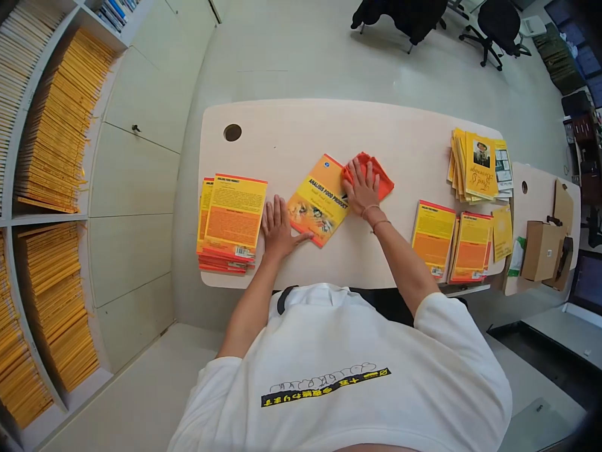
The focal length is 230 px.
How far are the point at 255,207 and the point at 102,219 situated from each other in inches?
37.24

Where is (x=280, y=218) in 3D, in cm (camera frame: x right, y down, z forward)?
(-5.9, -2.0, 66.3)

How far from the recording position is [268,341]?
0.32 metres

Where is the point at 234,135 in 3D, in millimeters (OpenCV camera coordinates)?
(-206, -286, 662)

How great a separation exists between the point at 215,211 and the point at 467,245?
841mm

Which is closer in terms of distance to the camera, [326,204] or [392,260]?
[392,260]

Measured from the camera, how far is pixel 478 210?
0.69m

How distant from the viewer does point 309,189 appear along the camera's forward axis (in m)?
0.67

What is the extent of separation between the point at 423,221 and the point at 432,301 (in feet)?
1.37

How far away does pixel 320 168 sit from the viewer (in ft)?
2.19

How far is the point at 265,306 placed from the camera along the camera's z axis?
1.538 ft

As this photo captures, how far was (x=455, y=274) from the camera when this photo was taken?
0.68 meters

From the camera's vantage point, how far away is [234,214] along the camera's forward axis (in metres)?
0.63

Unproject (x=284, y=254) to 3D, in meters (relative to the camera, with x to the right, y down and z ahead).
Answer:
(-0.043, 0.075, 0.603)

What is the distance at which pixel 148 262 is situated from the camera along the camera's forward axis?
1.25 m

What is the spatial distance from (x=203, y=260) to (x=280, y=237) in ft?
0.88

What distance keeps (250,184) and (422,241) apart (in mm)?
567

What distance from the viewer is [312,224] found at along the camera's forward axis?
680 millimetres

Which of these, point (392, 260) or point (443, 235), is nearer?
point (392, 260)

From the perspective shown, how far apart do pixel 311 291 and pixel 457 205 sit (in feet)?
2.07
